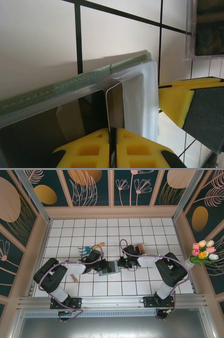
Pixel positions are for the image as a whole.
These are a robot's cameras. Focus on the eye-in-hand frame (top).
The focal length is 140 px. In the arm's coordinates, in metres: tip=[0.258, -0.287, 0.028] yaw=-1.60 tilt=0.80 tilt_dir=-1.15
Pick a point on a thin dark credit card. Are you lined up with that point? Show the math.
Thin dark credit card: at (117, 105)
Where the gripper would land if lowered vertically: (100, 128)
Offset right in the picture ≈ 0.011 m
Offset up in the picture ≈ 0.017 m
Picture right, in the arm's axes = (cos(yaw), sin(yaw)) = (cos(-1.60), sin(-1.60)) = (-0.029, -1.000)
Picture up, in the arm's axes = (-sin(yaw), cos(yaw)) = (1.000, -0.029)
Move = offset right * picture right + offset up * picture up = 0.011 * (-0.029, -1.000) + 0.017 * (1.000, -0.029) = (0.017, -0.011) m
Target = tip + move = (0.258, -0.287) + (0.017, -0.011) = (0.275, -0.298) m
Length of the move = sqrt(0.017^2 + (-0.011)^2) = 0.02025 m
Lined up (within 0.02 m)? 0.02025 >= 0.02, so no
